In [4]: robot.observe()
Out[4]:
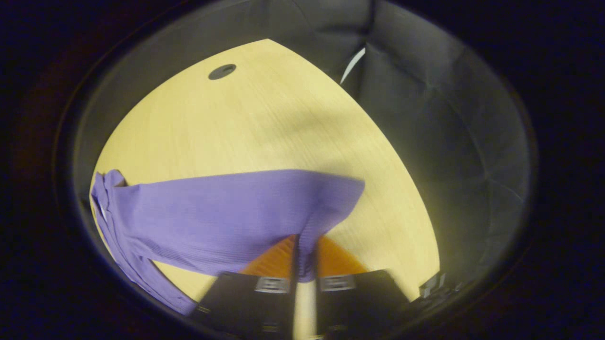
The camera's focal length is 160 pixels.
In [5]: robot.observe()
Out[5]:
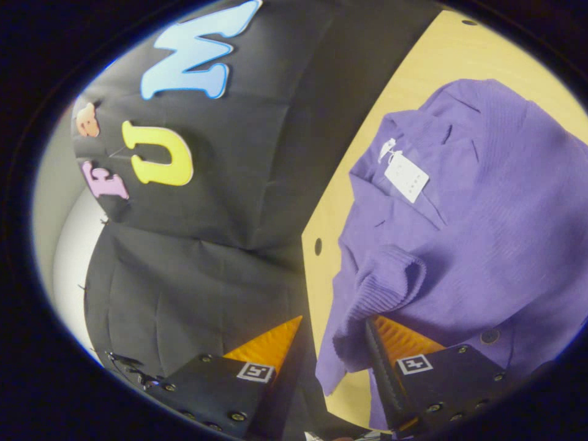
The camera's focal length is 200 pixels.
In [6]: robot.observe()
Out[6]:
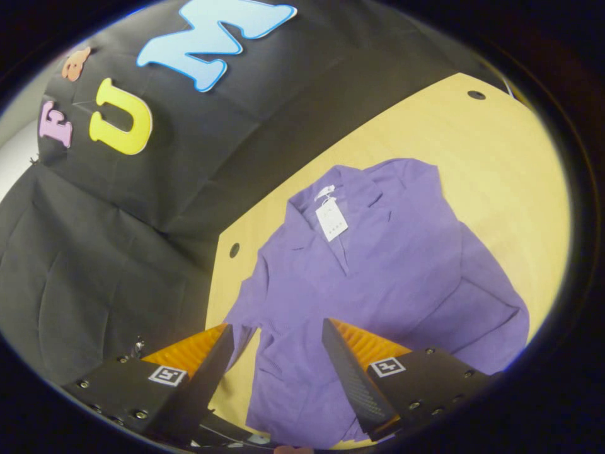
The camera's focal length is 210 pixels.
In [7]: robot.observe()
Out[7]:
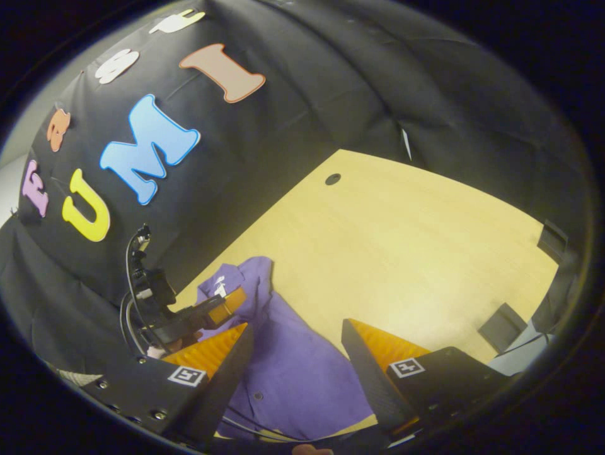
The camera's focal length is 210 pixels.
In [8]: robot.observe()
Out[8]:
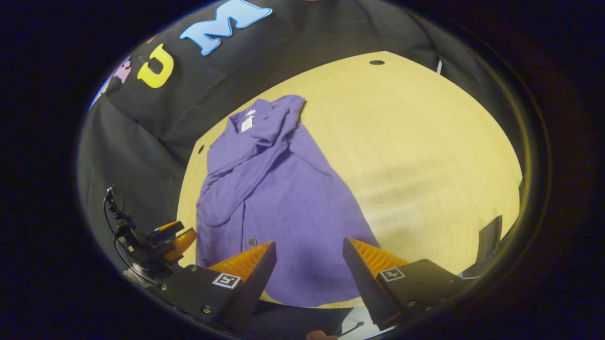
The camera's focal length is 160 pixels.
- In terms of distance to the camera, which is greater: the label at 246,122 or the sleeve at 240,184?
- The label.
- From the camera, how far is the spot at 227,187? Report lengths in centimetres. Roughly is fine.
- 31 cm.
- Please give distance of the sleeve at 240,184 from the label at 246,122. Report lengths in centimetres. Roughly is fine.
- 29 cm.
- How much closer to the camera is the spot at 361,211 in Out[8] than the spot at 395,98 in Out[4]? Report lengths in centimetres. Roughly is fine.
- 18 cm.
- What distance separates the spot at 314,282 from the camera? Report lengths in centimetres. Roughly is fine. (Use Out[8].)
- 15 cm.
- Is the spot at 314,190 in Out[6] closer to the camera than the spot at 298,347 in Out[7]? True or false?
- False.
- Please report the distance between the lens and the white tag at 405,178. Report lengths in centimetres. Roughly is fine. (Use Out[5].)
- 24 cm.
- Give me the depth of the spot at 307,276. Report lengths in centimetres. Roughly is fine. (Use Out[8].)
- 16 cm.
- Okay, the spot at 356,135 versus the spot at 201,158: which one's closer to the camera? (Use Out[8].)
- The spot at 356,135.
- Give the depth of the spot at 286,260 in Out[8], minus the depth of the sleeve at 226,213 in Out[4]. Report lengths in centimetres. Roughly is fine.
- 5 cm.
